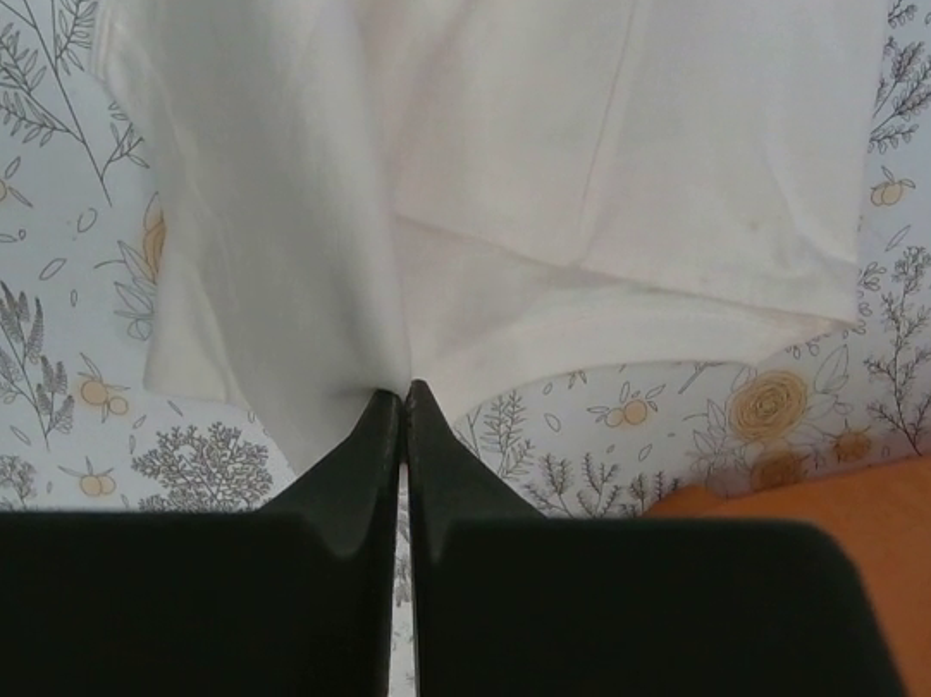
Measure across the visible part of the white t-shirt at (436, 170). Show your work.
Physical span ≈ 27.9 cm
Opposite edges: (159, 170), (861, 170)
Apparent span = 861 - 159 = 702 px
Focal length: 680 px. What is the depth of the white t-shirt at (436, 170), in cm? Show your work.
Distance = focal length × physical span / apparent span = 680 × 27.9 / 702 = 27.0 cm
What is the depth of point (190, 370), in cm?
27.2
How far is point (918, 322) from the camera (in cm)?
30.8
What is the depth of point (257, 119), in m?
0.209
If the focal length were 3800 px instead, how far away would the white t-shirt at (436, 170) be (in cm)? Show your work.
Distance = focal length × physical span / apparent span = 3800 × 27.9 / 702 = 151.0 cm
